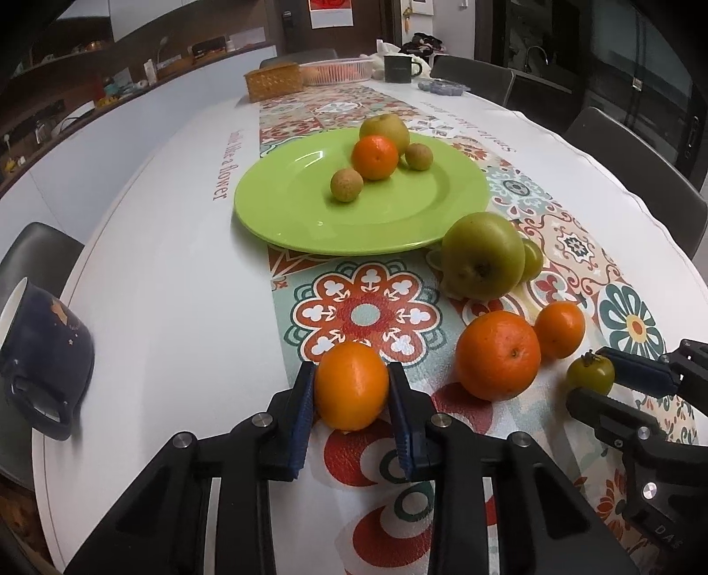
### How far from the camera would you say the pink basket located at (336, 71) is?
approx. 23.5 inches

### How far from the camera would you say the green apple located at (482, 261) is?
approx. 4.8 inches

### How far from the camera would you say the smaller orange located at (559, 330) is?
approx. 4.2 inches

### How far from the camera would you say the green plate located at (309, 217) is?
approx. 7.7 inches

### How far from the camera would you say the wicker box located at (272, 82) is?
approx. 21.6 inches

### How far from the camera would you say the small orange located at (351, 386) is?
approx. 3.8 inches

